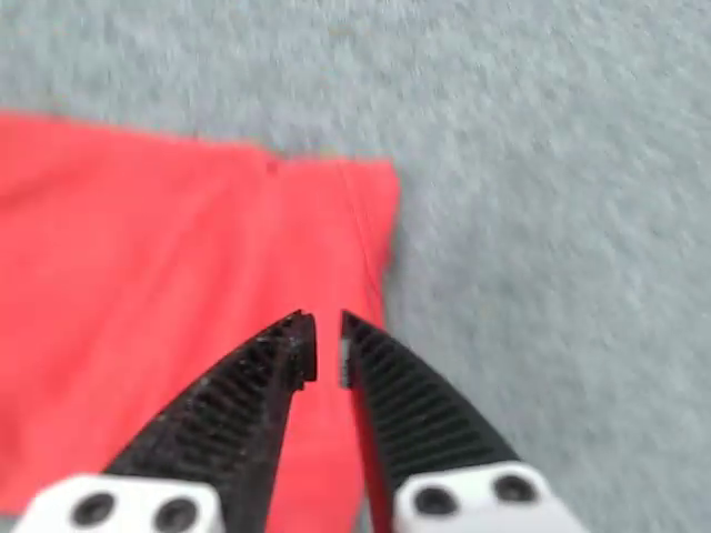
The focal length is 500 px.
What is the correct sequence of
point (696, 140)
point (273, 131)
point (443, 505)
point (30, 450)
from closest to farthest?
point (443, 505)
point (30, 450)
point (273, 131)
point (696, 140)

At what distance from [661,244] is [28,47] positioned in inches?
14.02

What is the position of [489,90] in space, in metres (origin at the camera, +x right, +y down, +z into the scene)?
(0.080, -0.097, 0.291)

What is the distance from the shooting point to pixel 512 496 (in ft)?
0.252

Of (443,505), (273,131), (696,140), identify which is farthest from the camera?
(696,140)

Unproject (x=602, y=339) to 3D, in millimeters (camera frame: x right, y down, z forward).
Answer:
(144, 46, 289)

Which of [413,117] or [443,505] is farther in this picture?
[413,117]

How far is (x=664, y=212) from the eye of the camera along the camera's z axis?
311 millimetres

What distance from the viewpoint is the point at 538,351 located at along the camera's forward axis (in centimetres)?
27.7

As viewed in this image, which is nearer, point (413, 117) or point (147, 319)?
point (147, 319)

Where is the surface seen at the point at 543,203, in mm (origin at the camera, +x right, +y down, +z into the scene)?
(111, -32, 291)

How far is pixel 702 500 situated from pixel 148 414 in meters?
0.310

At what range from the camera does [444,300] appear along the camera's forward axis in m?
0.268

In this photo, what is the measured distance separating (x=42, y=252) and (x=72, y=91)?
0.076 m

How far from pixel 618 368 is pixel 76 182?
0.298 meters

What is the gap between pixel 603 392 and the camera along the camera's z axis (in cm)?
28.5

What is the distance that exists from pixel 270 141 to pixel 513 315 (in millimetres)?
160

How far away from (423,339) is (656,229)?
0.166 metres

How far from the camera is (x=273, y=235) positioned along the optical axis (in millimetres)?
246

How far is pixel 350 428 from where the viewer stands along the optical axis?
0.802 feet

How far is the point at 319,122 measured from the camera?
10.35 inches

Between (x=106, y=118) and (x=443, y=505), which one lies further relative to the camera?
(x=106, y=118)

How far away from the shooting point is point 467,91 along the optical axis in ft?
0.943
